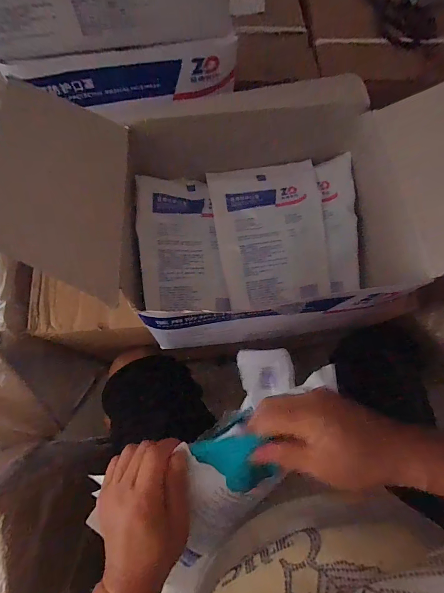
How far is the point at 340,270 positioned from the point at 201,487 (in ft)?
0.896

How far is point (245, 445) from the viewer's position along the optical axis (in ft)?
0.874

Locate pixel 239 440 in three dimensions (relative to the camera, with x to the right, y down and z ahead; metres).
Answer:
(0.015, 0.121, 0.266)

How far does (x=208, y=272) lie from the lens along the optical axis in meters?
0.355

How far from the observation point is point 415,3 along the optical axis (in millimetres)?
623

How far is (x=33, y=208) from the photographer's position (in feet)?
1.239

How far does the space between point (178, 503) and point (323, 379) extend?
175 millimetres

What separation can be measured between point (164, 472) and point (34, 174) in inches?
13.82

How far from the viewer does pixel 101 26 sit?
316 millimetres

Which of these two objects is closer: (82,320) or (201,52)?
(201,52)

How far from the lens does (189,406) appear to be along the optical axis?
521mm

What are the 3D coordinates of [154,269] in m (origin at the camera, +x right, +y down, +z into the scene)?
(-0.073, -0.029, 0.342)

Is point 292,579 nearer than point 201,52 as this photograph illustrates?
Yes

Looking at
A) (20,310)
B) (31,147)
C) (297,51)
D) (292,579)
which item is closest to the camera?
(292,579)

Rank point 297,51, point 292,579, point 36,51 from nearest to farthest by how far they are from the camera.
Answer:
point 292,579, point 36,51, point 297,51

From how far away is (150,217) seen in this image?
1.167 feet

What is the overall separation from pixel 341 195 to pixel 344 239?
0.178ft

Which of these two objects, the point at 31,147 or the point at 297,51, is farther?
the point at 297,51

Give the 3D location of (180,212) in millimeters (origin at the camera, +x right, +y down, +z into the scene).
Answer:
(-48, -98, 368)

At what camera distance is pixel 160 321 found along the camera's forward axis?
0.909ft

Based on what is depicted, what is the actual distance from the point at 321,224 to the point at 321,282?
2.69 inches

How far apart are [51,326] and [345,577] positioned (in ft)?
1.327

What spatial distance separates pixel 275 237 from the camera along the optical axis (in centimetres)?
36.7
